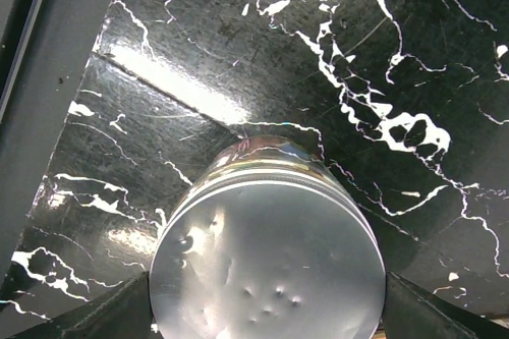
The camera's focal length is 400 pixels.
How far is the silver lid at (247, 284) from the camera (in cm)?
13.9
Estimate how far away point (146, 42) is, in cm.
21.6
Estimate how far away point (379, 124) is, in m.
0.23
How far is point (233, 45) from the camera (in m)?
0.22
